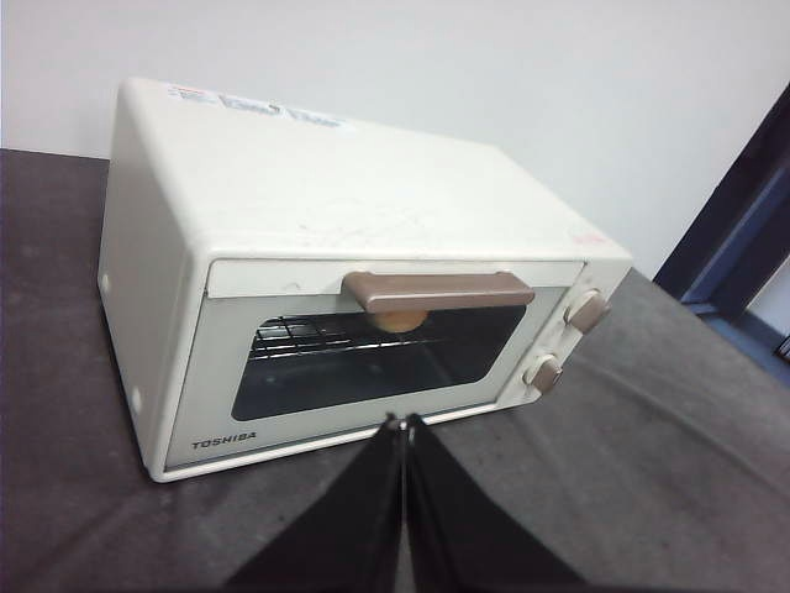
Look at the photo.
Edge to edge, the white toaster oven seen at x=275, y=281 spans 27.1 cm.
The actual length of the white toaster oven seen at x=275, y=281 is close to 40.8 cm.
